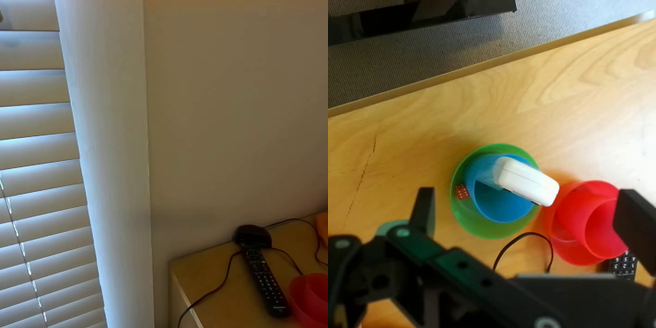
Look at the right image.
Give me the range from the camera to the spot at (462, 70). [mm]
Somewhere near 430 mm.
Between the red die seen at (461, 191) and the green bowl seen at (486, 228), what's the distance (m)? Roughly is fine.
It's about 0.06 m.
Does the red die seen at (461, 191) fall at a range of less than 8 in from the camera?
No
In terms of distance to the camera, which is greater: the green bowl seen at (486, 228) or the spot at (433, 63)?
The spot at (433, 63) is more distant.
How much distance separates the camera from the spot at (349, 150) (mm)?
Maybe 392 mm.
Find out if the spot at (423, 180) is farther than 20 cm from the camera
Yes
